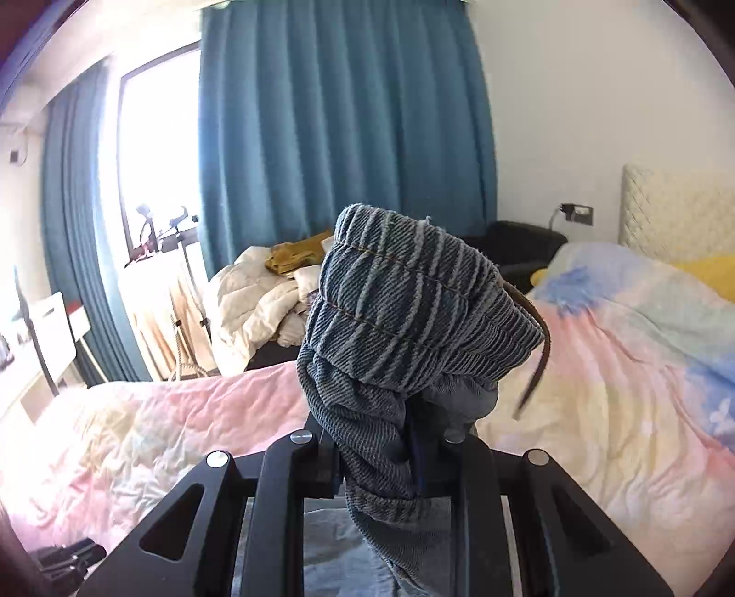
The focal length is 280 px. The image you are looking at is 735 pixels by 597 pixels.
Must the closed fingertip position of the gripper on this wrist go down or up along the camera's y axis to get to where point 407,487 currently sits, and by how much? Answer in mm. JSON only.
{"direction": "down", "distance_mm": 19}

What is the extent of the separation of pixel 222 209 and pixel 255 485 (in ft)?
4.78

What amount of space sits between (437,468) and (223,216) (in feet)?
4.83

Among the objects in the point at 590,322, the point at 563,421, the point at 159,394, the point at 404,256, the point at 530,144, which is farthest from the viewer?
the point at 530,144

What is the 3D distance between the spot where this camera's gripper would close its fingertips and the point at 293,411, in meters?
0.36

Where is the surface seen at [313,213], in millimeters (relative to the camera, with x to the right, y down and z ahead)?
(-312, -488, 1365)

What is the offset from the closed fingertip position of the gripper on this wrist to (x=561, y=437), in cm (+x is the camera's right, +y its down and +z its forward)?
(27.7, 15.4, 18.9)

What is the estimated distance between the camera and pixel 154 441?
34.8 cm

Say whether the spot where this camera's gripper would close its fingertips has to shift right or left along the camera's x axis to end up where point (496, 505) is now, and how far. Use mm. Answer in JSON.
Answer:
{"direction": "right", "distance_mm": 27}

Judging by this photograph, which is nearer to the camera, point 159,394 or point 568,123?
point 159,394

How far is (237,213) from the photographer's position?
1.24m

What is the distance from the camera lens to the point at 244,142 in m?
1.12

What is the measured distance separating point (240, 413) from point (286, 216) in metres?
1.14

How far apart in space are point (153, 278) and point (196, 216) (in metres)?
0.39

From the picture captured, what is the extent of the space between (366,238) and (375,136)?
148.5 cm

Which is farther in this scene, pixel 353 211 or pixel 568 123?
pixel 568 123

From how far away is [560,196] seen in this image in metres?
1.08

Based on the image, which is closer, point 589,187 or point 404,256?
point 404,256

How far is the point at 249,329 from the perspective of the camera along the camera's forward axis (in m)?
0.93

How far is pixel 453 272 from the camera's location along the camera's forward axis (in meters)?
0.07

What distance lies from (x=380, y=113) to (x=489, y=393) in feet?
5.00

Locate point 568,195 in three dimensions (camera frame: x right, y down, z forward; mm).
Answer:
(922, -540, 1026)

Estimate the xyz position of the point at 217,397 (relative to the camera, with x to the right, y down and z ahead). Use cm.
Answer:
(-29.7, 16.8, 45.6)

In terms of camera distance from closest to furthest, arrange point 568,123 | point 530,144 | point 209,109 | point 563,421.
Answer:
point 563,421 → point 568,123 → point 209,109 → point 530,144

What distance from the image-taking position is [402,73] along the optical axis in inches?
44.70

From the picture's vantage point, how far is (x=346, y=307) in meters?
0.08

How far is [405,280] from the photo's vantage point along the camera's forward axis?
7.2 centimetres
